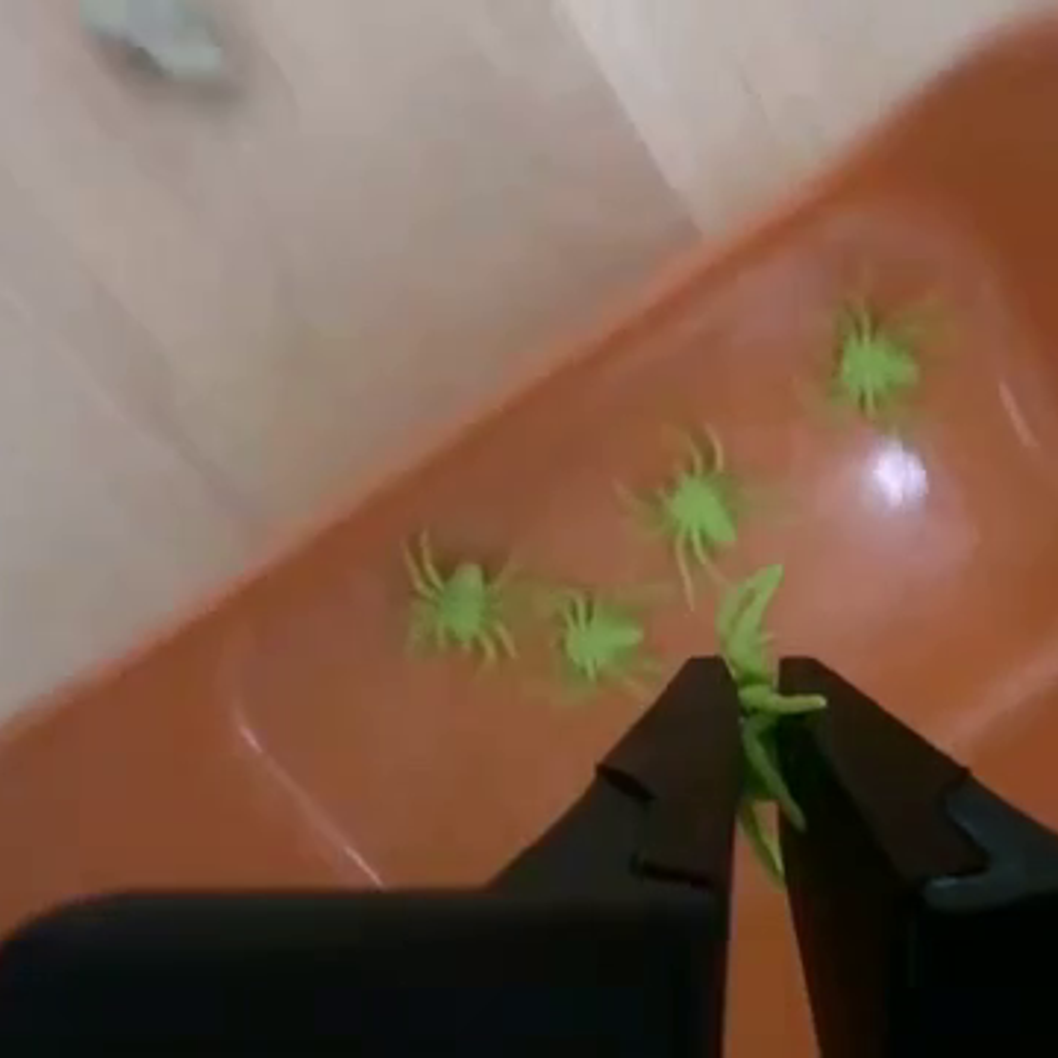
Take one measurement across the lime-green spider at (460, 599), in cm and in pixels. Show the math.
Actual size: about 1.9 cm
Endpoints: (412, 603), (506, 597)
Apparent size = sqrt((506 - 412)^2 + (603 - 597)^2) = 94 px
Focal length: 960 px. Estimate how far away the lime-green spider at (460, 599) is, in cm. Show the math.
Distance = focal length * actual size / apparent size = 960 * 1.9 / 94 = 19.4 cm
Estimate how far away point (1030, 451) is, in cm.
20.1
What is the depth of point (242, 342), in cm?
17.8
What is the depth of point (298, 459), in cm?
18.6
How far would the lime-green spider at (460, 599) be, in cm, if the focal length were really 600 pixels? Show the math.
Distance = focal length * actual size / apparent size = 600 * 1.9 / 94 = 12.1 cm
